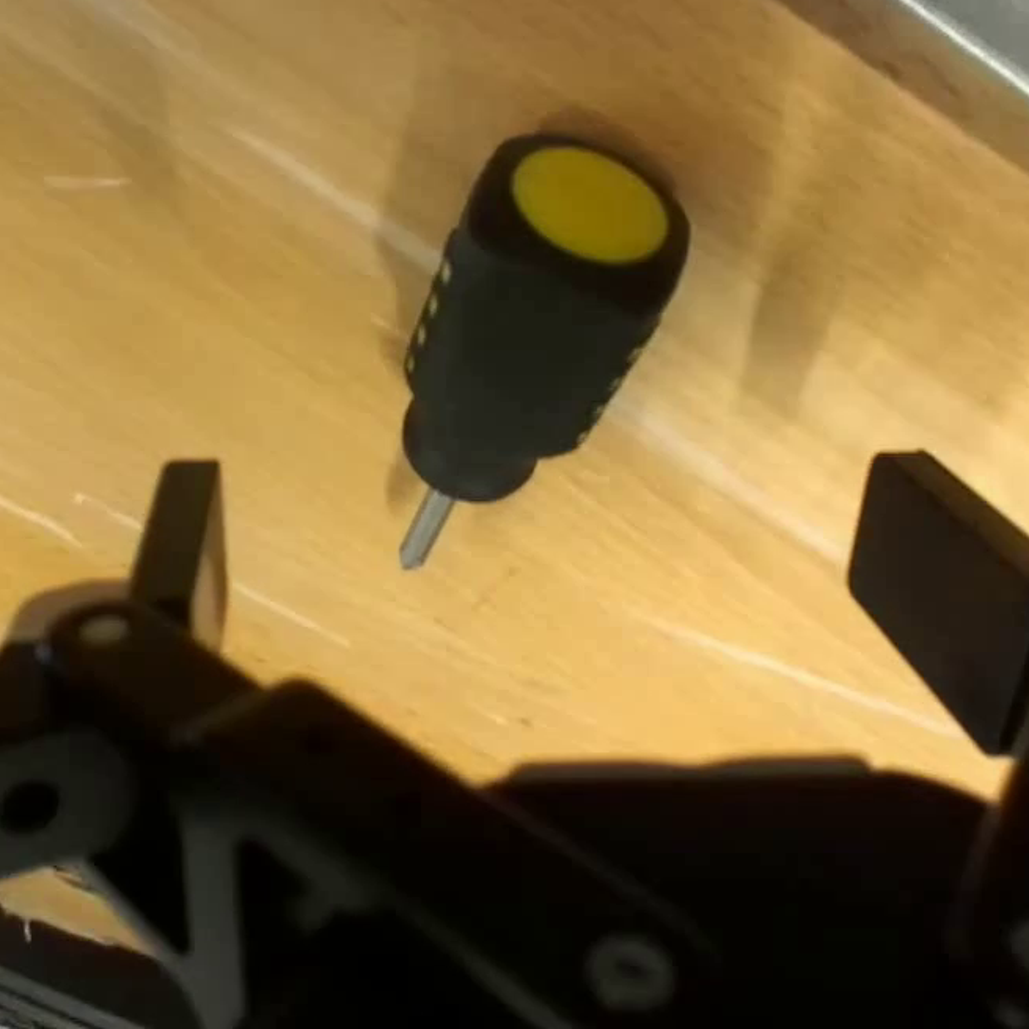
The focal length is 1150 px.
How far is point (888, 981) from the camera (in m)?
0.076
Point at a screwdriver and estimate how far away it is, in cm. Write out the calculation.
Pixel: (534, 322)
Edge pixels: (419, 313), (605, 406)
Size in pixels = sqrt((605 - 419)^2 + (406 - 313)^2) = 208 px
True size ≈ 2.9 cm
Distance = focal length * true size / size in pixels = 1150 * 2.9 / 208 = 16.0 cm
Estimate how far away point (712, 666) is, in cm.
24.8
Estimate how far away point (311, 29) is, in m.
0.164
